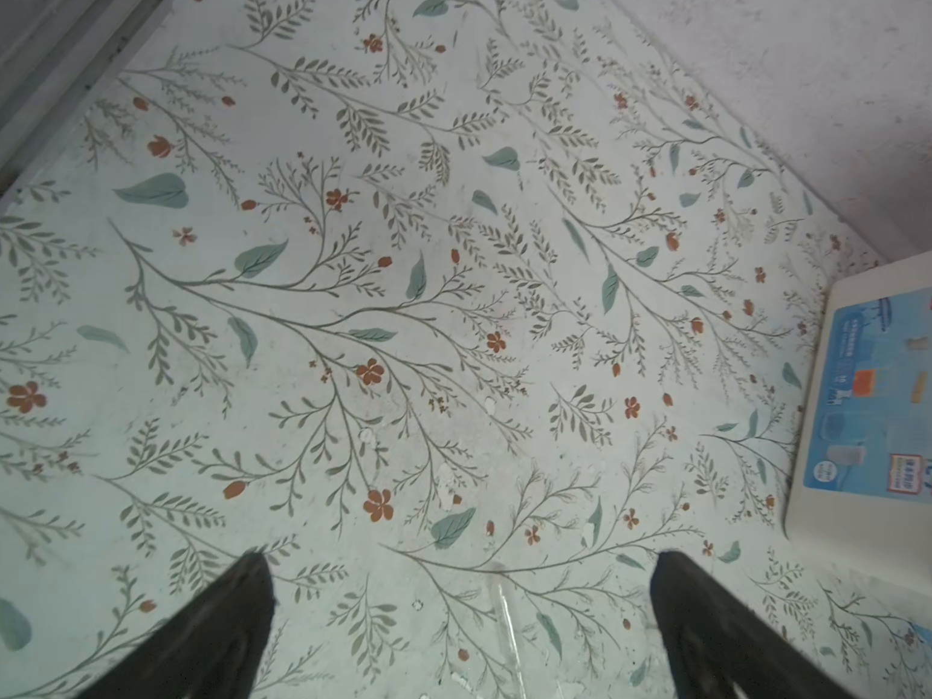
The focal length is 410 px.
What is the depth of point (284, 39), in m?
0.264
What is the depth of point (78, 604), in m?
0.192
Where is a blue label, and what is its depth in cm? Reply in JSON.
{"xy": [886, 446], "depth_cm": 32.5}
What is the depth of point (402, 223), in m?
0.276
